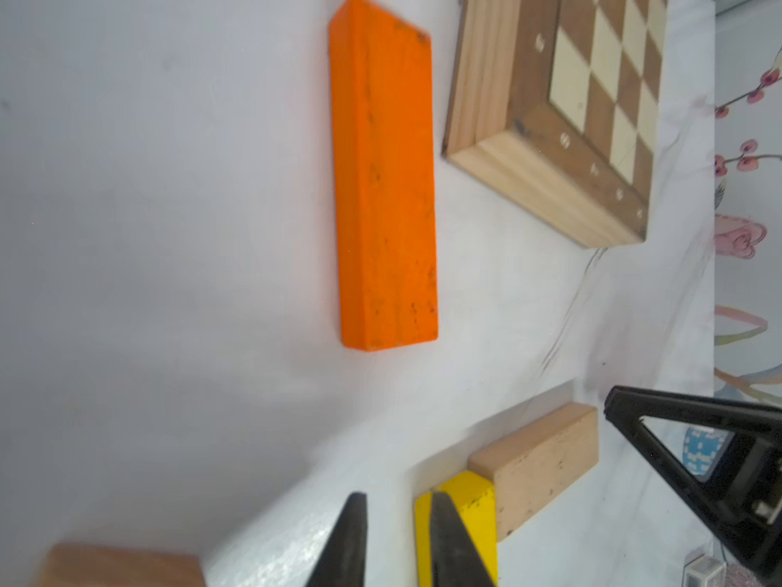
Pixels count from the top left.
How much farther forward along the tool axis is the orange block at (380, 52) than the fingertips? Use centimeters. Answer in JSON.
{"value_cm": 5.4}
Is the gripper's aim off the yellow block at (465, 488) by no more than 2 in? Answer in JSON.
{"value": true}
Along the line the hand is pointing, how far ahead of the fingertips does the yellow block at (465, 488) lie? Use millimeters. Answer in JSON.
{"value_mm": 30}
